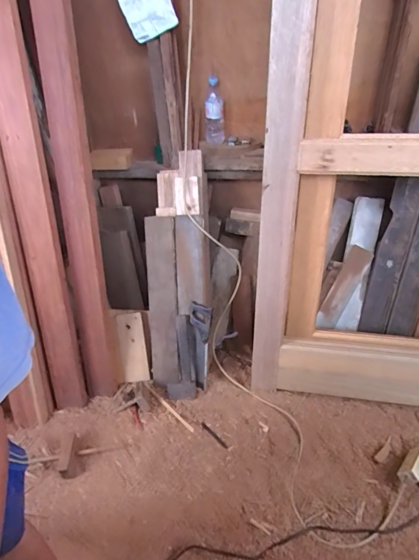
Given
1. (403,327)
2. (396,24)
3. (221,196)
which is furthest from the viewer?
(221,196)

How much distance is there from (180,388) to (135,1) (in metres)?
1.332

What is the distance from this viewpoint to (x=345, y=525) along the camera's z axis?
1038 mm

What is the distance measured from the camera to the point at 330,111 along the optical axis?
103.6 cm

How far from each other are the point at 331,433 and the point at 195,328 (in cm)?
59.3

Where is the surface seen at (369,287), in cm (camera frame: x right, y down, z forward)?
(64.3, 2.9, 147.2)

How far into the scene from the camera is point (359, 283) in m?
1.476

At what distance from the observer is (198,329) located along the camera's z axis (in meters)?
1.400

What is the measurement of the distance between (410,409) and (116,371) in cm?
112.4

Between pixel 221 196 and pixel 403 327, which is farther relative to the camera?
pixel 221 196

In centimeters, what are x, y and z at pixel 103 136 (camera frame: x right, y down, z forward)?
(-44.3, -59.8, 152.6)

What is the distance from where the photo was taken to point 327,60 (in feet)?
3.176

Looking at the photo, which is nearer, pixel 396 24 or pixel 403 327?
pixel 396 24

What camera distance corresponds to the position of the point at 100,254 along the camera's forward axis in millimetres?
1343

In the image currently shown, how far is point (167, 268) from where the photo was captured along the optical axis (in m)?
1.407

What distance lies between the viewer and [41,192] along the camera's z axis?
120.5cm

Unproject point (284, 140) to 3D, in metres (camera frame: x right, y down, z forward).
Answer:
(0.210, -0.390, 1.019)

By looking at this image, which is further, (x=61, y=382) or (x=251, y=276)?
(x=251, y=276)

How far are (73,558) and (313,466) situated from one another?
753 millimetres

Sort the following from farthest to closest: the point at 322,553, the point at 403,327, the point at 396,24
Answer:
the point at 403,327 > the point at 396,24 > the point at 322,553

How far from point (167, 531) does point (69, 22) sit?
155.8 centimetres

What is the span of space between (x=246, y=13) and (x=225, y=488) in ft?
4.929

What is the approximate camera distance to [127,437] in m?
1.293
